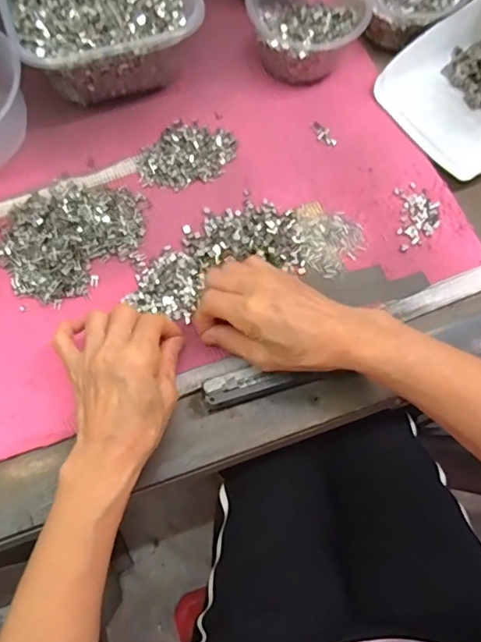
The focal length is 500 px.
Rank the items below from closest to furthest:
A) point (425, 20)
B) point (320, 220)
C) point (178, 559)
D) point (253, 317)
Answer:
point (253, 317), point (320, 220), point (425, 20), point (178, 559)

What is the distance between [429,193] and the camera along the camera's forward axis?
19.59 inches

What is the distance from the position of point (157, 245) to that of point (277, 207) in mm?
120

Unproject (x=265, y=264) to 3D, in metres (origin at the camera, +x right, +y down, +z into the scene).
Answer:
(0.018, -0.042, 0.397)

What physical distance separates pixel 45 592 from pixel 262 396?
8.44 inches

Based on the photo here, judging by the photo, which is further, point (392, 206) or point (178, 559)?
point (178, 559)

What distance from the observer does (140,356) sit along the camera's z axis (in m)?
0.343

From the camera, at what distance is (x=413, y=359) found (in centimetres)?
34.7

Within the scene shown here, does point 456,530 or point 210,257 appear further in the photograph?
point 456,530

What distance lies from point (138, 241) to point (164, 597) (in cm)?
80.6

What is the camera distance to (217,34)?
0.549m

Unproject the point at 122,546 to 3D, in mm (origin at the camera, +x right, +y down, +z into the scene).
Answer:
(-247, 470, 976)

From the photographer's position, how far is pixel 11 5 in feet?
1.542

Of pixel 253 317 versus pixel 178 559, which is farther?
pixel 178 559

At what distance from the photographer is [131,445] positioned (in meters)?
0.329

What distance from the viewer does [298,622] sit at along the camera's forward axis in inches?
18.63

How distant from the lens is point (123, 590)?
0.945m

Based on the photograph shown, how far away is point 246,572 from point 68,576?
9.93 inches

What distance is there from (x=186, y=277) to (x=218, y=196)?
0.299 feet

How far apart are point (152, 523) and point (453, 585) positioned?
0.663m

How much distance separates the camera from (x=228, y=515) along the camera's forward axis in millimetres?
525

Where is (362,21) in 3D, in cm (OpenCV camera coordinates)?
(11.3, -27.9, 50.9)

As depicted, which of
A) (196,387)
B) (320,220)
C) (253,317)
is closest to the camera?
(253,317)
